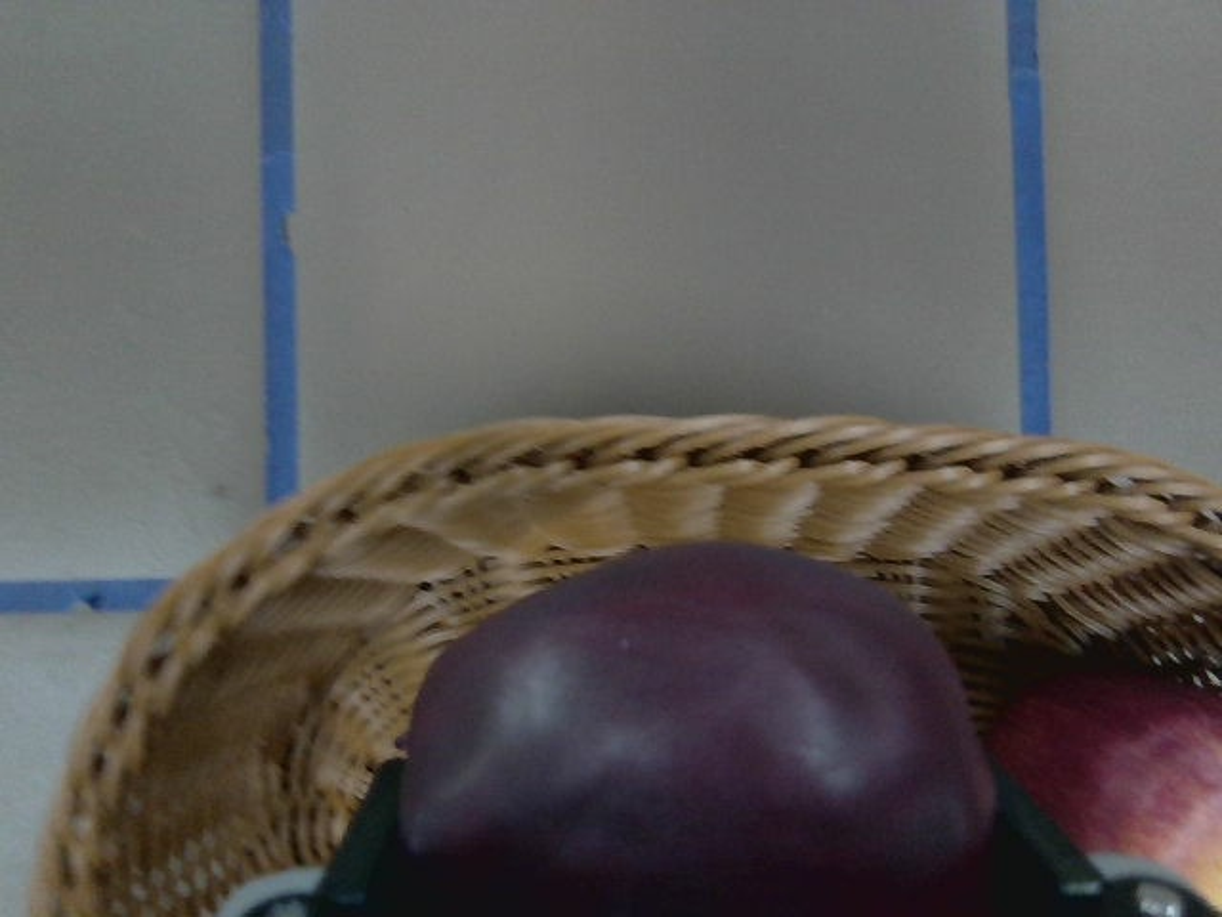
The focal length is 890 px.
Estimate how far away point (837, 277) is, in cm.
27.8
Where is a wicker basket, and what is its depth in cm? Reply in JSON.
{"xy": [260, 688], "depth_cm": 23.4}
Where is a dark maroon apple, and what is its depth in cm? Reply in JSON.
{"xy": [697, 726], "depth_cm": 15.9}
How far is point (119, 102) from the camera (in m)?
0.268
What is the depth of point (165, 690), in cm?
19.8
